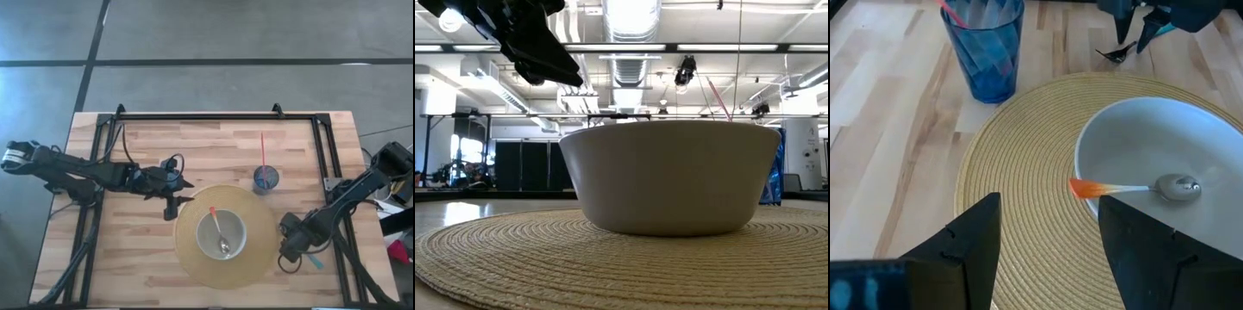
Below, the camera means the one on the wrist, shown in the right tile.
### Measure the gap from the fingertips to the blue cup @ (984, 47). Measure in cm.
The gap is 23.5 centimeters.

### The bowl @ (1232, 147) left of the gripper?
no

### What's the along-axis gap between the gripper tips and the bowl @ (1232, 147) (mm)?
About 159 millimeters.

